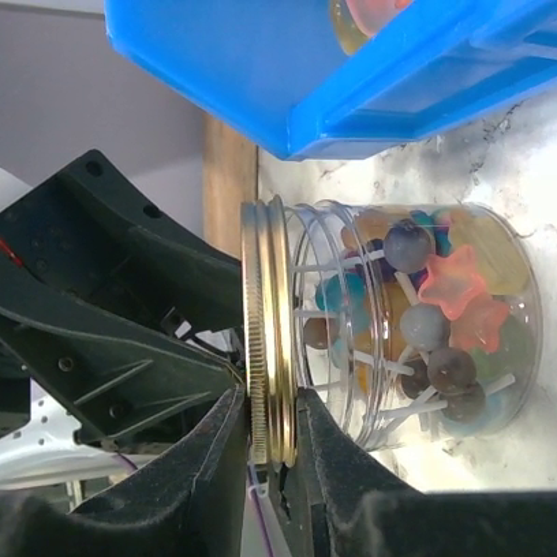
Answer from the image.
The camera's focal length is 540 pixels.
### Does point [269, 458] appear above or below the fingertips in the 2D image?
Below.

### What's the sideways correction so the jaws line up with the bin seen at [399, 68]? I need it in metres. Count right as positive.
0.029

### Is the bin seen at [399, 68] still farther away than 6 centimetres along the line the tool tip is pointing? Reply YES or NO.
NO.

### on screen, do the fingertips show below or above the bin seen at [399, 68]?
Below.

